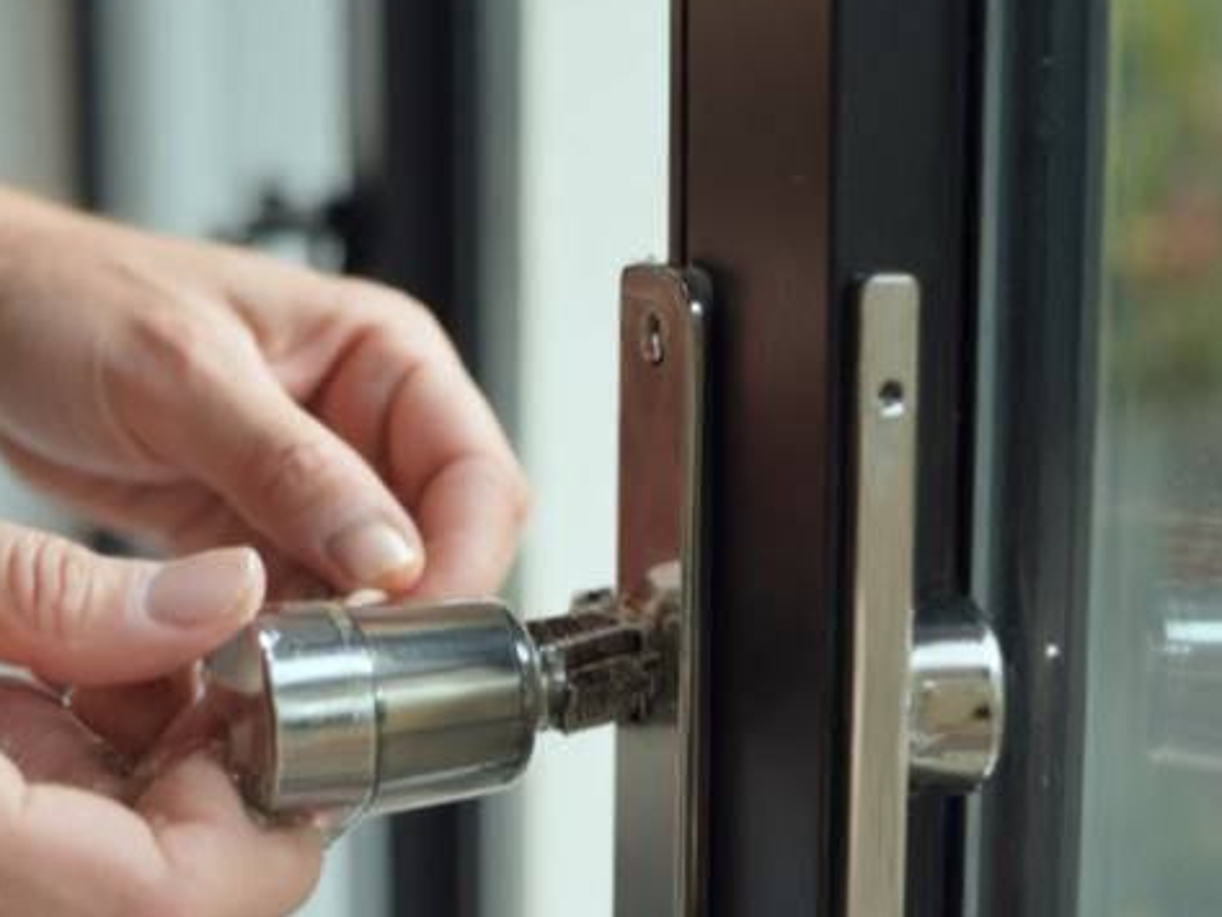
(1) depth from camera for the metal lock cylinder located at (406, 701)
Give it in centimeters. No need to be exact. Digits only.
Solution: 68
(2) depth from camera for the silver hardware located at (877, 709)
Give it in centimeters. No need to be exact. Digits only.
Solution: 66
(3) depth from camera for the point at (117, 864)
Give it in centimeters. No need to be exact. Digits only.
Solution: 67
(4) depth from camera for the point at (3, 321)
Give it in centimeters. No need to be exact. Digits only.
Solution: 88
